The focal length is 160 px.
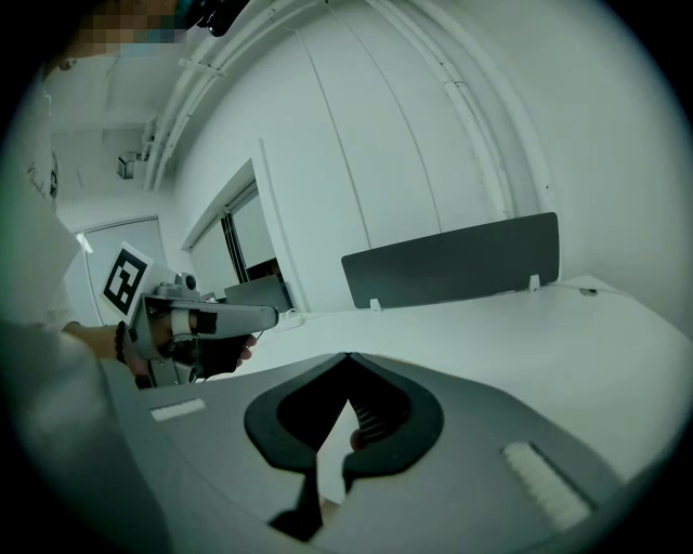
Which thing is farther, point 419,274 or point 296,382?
point 419,274

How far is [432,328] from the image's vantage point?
17.33 inches

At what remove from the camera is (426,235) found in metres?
0.61

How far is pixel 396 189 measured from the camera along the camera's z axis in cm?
60.4

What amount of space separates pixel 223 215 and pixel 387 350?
5.925 feet

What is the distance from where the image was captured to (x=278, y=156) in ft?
2.52

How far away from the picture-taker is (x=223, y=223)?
53.98 inches

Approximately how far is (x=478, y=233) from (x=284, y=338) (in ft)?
2.69

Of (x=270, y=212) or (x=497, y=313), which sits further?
(x=270, y=212)

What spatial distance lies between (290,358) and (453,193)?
0.84 meters

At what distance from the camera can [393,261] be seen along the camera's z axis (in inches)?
22.36

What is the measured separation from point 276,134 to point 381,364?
3.821ft

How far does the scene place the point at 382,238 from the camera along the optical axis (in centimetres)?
68.4

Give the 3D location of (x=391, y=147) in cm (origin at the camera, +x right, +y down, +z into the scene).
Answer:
(18.0, -51.8, 55.8)

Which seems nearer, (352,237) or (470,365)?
(470,365)

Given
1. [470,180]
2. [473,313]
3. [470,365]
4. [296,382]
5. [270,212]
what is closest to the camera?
[296,382]

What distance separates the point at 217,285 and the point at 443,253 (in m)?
2.30

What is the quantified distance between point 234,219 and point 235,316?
5.314 feet

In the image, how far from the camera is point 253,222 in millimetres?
1211

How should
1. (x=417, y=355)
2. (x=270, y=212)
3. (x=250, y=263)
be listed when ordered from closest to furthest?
(x=417, y=355)
(x=270, y=212)
(x=250, y=263)

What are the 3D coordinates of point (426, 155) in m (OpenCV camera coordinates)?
(0.306, -0.464, 0.518)

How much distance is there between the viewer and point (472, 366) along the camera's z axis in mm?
270

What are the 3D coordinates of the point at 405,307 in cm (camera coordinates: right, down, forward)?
(22.6, 13.1, 61.0)
